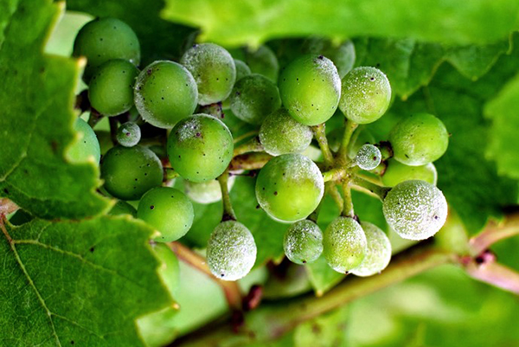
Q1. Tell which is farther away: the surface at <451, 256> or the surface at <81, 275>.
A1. The surface at <451, 256> is more distant.

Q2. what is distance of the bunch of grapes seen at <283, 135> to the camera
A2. Maybe 17.6 centimeters.

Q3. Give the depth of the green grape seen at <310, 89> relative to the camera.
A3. Estimated at 17.1 centimeters.

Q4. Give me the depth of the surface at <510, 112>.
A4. That's 15.8 centimeters.

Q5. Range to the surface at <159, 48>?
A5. Around 22.3 centimeters.

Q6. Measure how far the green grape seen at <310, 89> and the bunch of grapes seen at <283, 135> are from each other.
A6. It comes to 1.1 centimeters.

